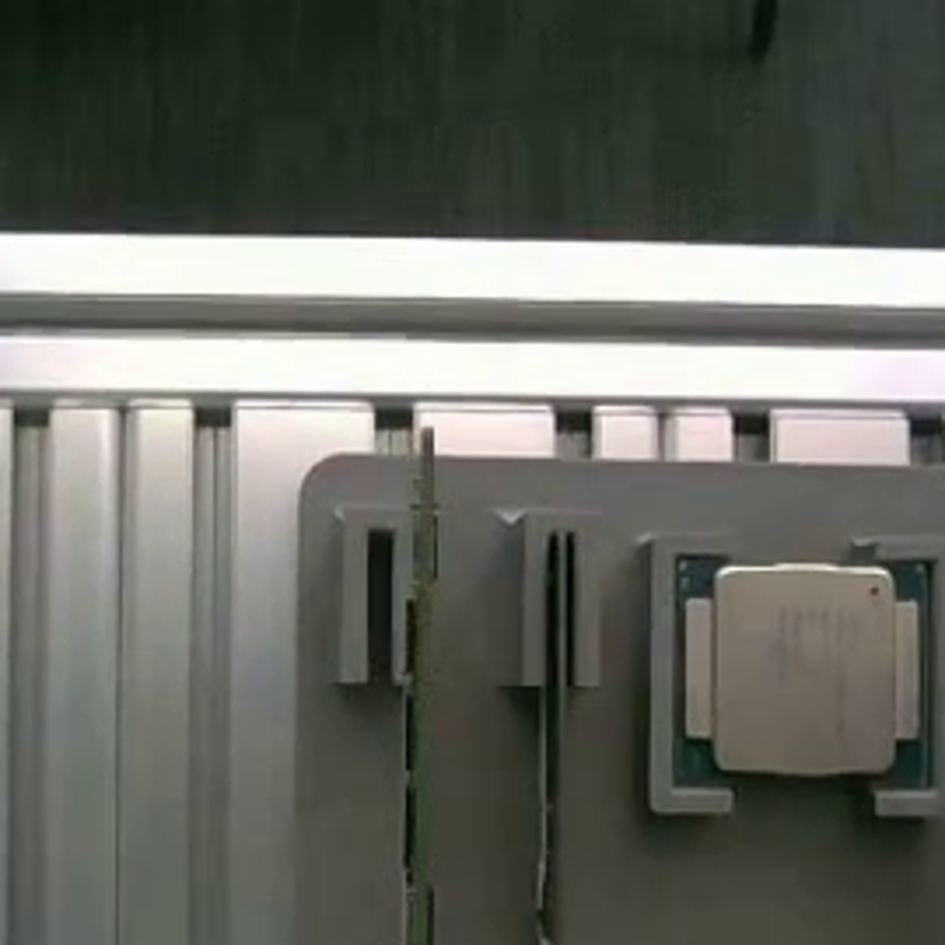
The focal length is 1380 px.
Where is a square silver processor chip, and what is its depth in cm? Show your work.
Pixel: (806, 631)
Edge pixels: (805, 565), (805, 775)
Apparent size = 775 - 565 = 210 px
Real size ≈ 4.3 cm
Depth = focal length · real size / apparent size = 1380 · 4.3 / 210 = 28.3 cm
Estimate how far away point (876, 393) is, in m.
0.31
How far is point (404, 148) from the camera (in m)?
1.16
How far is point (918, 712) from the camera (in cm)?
28.8
